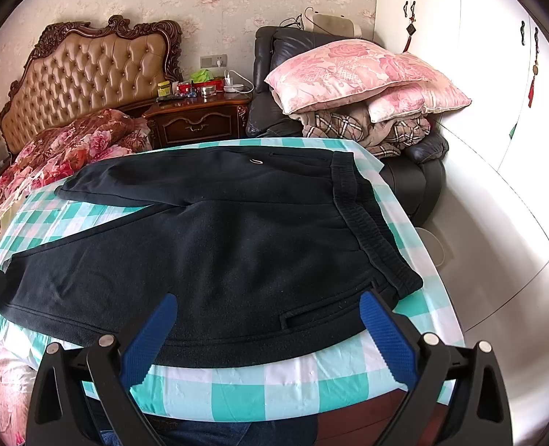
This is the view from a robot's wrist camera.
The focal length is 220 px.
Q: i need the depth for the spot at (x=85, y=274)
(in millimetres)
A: 267 millimetres
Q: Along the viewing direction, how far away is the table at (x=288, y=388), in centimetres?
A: 19.4 centimetres
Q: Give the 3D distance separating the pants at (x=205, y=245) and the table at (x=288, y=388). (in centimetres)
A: 21.2 centimetres
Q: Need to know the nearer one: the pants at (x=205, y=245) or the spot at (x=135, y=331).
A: the spot at (x=135, y=331)
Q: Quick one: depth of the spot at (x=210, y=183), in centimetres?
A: 38.9 centimetres
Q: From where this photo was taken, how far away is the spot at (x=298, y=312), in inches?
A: 9.5 inches
